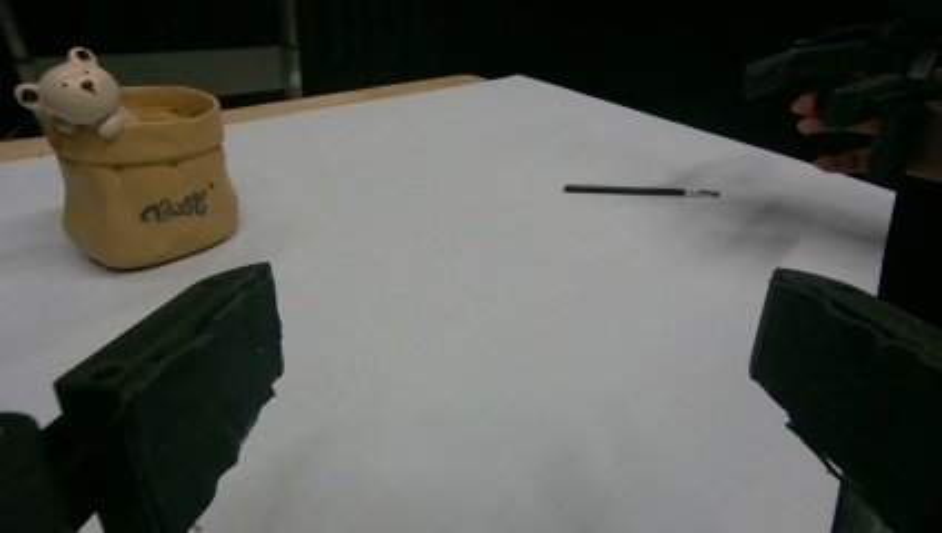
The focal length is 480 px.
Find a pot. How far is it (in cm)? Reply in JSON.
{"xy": [145, 176], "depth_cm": 23.6}
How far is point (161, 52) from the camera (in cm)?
157.3
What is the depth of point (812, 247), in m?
0.38
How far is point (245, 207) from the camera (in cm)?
32.5
